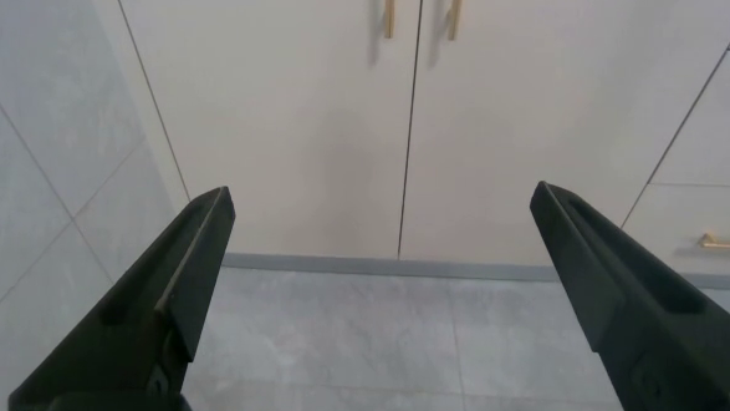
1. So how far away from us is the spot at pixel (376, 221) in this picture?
Roughly 80.3 centimeters.
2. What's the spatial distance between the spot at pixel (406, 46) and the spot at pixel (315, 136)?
Roughly 20.4 centimeters.
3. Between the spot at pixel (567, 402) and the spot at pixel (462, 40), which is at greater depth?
The spot at pixel (567, 402).
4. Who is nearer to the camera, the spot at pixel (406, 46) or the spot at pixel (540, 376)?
The spot at pixel (406, 46).
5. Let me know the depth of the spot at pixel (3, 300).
Roughly 43.3 centimeters.
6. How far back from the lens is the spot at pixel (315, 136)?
Roughly 67.9 centimeters.
